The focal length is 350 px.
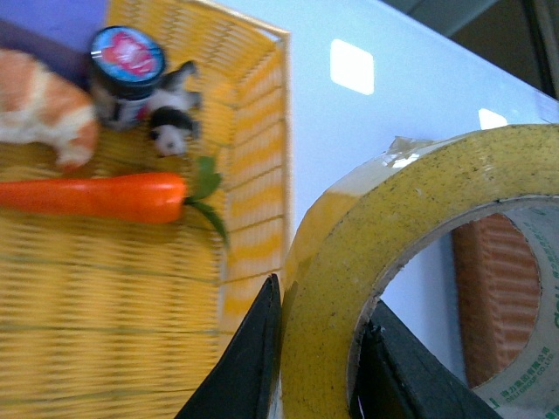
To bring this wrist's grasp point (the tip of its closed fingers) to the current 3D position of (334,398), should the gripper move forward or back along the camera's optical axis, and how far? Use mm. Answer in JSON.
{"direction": "back", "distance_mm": 24}

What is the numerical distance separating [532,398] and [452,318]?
14.06 inches

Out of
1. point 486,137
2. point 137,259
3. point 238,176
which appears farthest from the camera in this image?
point 238,176

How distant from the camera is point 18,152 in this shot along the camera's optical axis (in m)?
0.257

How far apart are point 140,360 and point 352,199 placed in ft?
0.817

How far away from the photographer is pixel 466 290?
444 millimetres

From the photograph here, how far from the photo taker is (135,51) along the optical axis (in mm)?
256

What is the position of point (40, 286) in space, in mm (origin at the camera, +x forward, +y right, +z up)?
(246, -170, -52)

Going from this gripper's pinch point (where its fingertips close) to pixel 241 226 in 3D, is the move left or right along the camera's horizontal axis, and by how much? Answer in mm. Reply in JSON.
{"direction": "left", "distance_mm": 41}

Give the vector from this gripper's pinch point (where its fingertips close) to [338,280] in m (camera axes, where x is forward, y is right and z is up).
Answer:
(-0.028, 0.004, 0.007)

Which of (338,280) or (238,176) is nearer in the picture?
(338,280)

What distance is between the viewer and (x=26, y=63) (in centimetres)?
23.6

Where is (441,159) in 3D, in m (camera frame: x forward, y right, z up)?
(0.071, 0.033, 0.011)

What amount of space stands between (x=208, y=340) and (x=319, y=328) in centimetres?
23.7

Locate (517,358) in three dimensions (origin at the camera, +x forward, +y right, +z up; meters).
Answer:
(0.126, 0.087, -0.052)

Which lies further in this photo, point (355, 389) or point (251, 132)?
point (251, 132)

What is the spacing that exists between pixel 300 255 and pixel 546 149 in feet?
0.185

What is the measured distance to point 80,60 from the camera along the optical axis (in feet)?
0.836

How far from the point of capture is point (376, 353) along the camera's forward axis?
7.3cm

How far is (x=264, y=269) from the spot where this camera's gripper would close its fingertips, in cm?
16.3

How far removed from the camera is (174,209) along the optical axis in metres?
0.278

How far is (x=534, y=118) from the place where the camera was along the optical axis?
745 millimetres

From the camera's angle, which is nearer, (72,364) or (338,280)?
(338,280)

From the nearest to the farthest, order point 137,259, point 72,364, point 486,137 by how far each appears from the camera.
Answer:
1. point 486,137
2. point 72,364
3. point 137,259

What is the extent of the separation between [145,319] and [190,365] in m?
0.052

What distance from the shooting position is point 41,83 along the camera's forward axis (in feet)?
0.786

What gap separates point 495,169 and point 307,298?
4.7 cm
